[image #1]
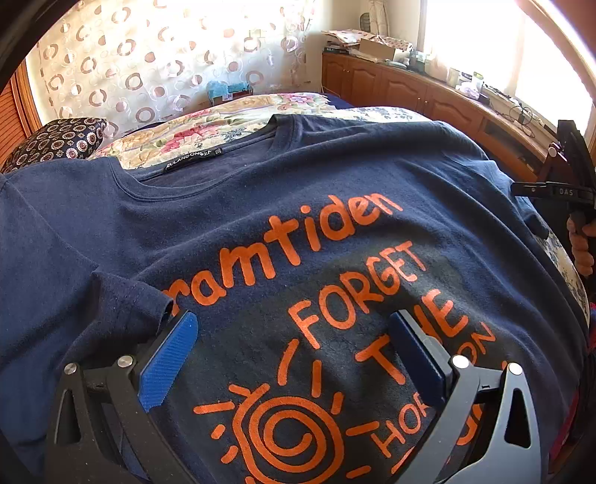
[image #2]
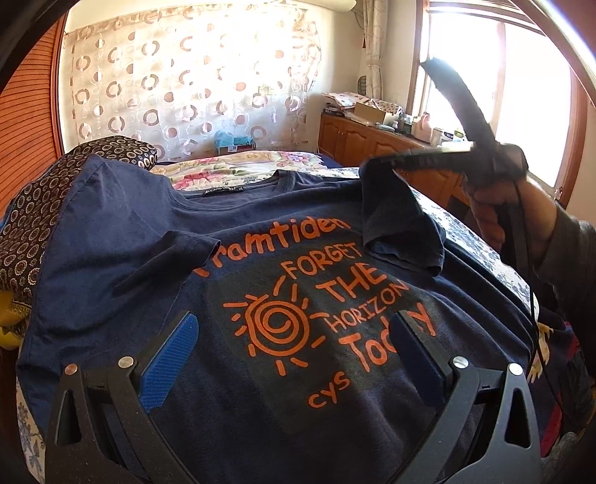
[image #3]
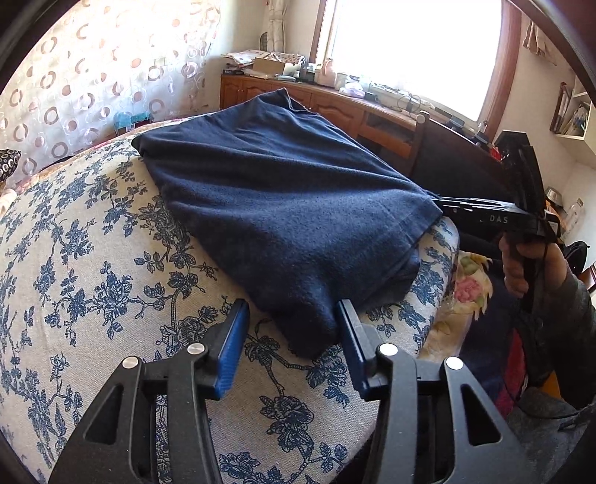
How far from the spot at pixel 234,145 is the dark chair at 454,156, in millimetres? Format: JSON {"estimate_mm": 675}
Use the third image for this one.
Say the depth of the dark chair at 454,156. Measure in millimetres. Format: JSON {"estimate_mm": 536}
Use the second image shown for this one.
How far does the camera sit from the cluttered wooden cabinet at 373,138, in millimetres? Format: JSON {"estimate_mm": 1508}
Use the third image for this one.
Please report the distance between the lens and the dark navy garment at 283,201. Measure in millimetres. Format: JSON {"estimate_mm": 155}
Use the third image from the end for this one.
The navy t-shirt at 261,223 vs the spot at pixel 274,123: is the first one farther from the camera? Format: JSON {"estimate": false}
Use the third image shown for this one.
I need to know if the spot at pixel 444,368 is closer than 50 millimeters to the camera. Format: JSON {"estimate": false}
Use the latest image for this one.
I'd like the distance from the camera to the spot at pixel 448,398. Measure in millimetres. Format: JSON {"estimate_mm": 49}
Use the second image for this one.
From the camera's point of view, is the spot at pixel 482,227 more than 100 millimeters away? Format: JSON {"estimate": true}
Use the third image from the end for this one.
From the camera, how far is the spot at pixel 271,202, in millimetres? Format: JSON {"estimate_mm": 156}
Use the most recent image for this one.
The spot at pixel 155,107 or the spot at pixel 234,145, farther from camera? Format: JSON {"estimate": "spot at pixel 155,107"}
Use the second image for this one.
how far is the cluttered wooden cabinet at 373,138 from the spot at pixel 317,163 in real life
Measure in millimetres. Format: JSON {"estimate_mm": 605}
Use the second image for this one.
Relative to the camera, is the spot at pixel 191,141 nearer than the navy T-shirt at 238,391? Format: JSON {"estimate": false}
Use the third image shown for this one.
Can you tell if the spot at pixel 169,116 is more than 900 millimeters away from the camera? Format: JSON {"estimate": true}
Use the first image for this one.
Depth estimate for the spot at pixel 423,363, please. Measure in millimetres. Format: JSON {"estimate_mm": 71}
